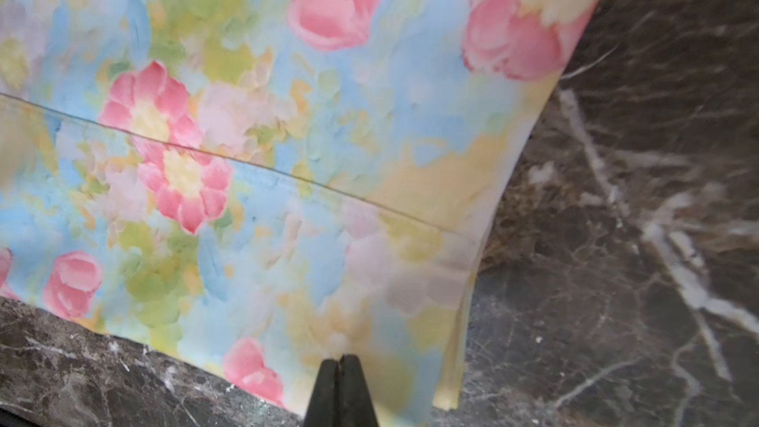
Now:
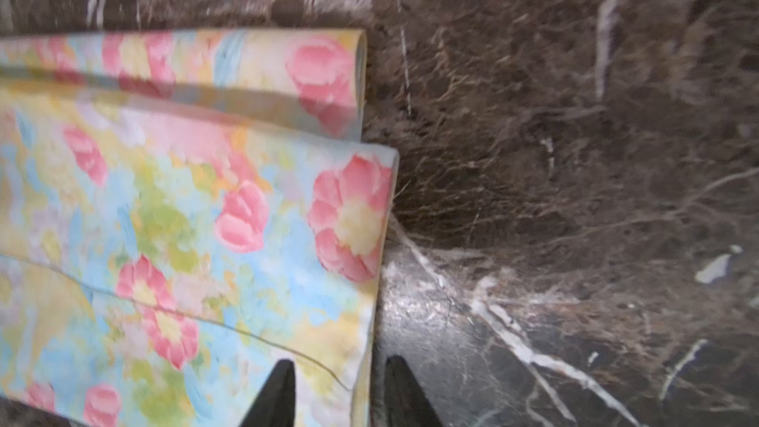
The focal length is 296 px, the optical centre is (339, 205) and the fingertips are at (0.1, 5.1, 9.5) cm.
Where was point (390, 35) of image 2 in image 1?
out of view
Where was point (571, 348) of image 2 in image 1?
out of view
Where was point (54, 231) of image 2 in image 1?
[19, 41]
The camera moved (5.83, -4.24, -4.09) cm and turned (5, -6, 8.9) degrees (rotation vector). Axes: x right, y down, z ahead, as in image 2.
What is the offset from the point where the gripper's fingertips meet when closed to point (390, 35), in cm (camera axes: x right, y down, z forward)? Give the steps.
Same point in image 1: out of view, so can't triangulate
Depth ≈ 12.0 cm
Right of the camera ≈ 2.1 cm
Down from the camera ≈ -6.4 cm
From the fingertips = (right, down, depth) - fingertips = (2.1, -6.4, 12.0) - (0.1, 5.1, 9.5) = (2.0, -11.5, 2.5) cm
Would the fingertips close on that exact spot? no
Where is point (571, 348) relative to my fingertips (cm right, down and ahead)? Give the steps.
Same point in image 1: out of view, so can't triangulate
Depth ≈ 12.2 cm
Right of the camera ≈ 9.6 cm
Down from the camera ≈ 5.5 cm
From the fingertips = (right, down, depth) - fingertips = (9.6, 5.5, 12.2) - (0.1, 5.1, 9.5) = (9.5, 0.4, 2.7) cm
Would the fingertips close on that exact spot? no
